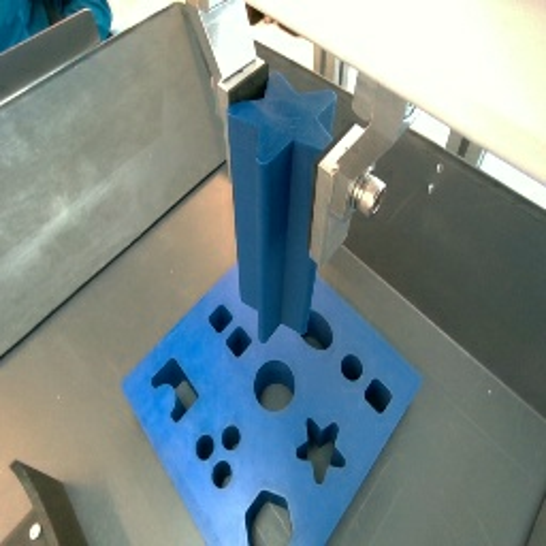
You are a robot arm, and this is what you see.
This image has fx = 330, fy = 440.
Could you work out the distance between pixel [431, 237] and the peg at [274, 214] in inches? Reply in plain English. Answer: They're about 12.2 inches apart.
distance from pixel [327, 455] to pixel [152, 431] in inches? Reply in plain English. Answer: They're about 7.1 inches apart.
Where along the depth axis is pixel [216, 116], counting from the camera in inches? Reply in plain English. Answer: Depth: 22.3 inches.
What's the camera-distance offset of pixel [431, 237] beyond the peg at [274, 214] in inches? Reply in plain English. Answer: The gap is 9.7 inches.
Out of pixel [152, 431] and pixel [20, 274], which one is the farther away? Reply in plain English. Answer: It would be pixel [20, 274].
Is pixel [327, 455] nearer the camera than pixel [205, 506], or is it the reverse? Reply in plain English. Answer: Pixel [205, 506].
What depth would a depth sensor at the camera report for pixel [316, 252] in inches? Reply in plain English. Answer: It's about 5.0 inches away.
